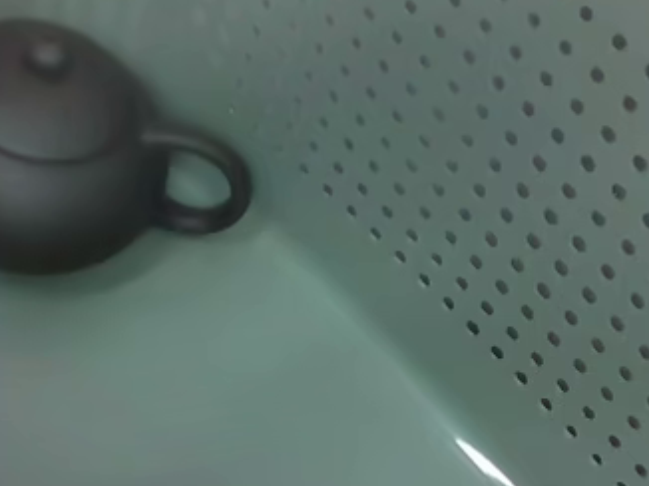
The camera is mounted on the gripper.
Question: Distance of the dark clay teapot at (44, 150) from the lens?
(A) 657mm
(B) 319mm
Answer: B

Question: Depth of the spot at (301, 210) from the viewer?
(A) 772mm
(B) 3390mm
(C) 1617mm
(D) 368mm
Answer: D

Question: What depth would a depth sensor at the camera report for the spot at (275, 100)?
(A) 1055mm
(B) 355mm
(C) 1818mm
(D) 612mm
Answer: B

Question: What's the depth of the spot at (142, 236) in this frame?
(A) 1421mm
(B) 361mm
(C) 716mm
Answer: B

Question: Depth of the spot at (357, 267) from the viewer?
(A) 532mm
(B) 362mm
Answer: B

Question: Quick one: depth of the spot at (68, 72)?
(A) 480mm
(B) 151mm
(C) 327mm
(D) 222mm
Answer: C

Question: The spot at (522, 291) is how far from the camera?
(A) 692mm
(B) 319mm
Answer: B

